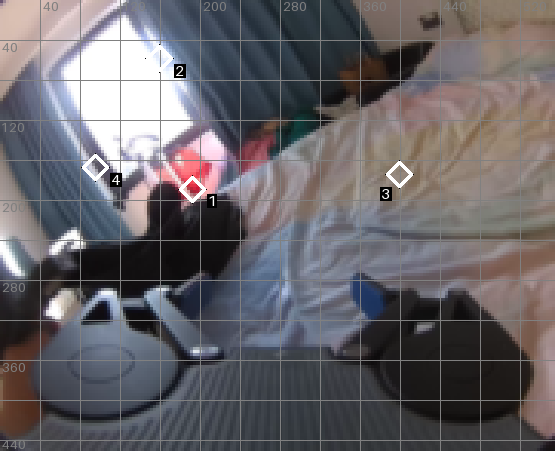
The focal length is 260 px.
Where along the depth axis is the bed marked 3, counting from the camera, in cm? approximately 40.0 cm
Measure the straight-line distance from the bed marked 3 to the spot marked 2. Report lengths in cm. approximately 193.6 cm
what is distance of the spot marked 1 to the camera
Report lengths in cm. approximately 145.6 cm
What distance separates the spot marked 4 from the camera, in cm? approximately 165.7 cm
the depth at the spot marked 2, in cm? approximately 152.0 cm
